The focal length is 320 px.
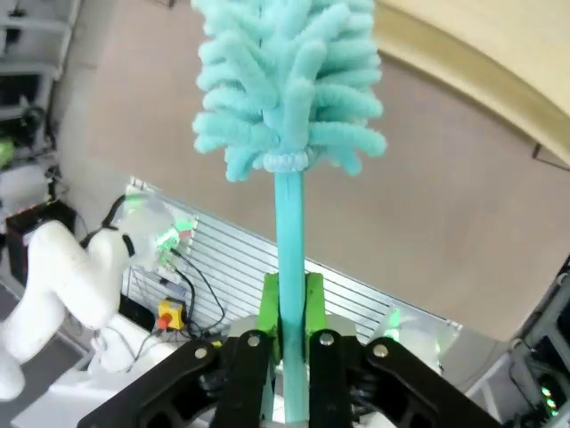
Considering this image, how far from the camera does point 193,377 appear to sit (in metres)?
0.090

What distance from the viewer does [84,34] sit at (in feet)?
5.032

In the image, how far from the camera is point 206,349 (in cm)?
9.8

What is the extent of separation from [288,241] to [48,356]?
344.7 cm

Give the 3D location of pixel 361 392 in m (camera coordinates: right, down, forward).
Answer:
(0.025, 0.055, 0.092)

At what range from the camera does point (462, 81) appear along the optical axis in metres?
0.355

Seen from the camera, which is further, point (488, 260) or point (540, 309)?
point (540, 309)

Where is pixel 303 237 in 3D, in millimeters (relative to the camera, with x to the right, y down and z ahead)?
(7, 6, 114)

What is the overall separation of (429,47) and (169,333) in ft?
3.337

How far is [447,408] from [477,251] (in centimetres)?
62.2

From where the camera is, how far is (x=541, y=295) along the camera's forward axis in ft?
1.864

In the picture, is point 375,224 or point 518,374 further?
point 518,374

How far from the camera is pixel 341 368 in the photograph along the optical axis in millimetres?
88

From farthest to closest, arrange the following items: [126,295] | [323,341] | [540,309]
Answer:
1. [540,309]
2. [126,295]
3. [323,341]

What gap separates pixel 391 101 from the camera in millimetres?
530

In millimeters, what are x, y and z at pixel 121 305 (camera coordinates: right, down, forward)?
(-574, 297, 1008)

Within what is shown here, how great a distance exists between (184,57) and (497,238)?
746 mm

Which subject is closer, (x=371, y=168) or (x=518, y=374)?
(x=371, y=168)

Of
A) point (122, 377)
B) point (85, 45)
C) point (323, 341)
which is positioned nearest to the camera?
point (323, 341)

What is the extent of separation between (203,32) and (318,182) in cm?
38.6

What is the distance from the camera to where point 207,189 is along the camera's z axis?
670mm

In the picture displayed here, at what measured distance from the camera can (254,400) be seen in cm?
8.0

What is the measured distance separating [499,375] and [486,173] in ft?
5.674
